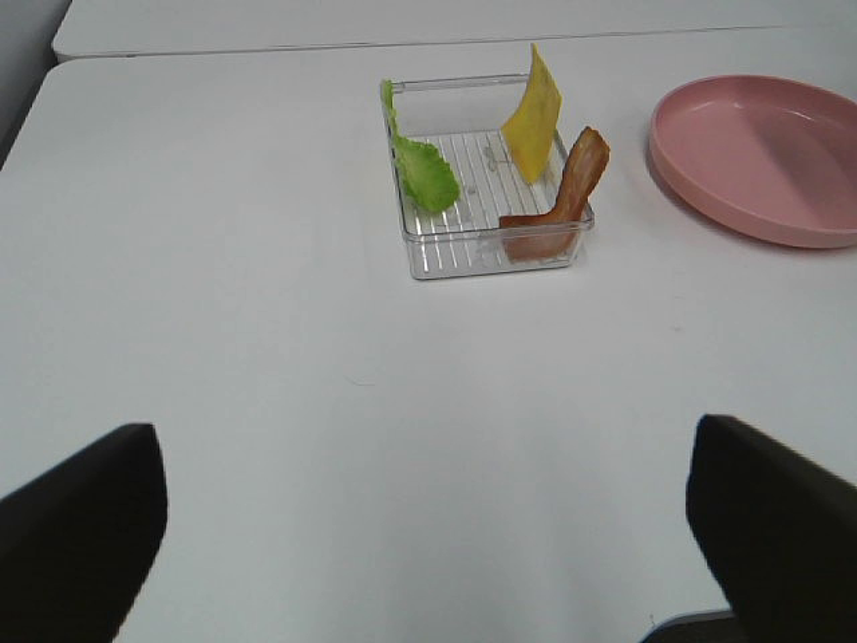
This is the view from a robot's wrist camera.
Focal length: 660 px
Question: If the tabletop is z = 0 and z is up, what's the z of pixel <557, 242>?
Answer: Its height is 1.0 inches.

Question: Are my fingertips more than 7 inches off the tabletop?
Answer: yes

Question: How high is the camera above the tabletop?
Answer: It's 14.0 inches up.

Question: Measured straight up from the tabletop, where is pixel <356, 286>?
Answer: It's 0.0 inches up.

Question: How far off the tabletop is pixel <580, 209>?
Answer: It's 1.7 inches up.

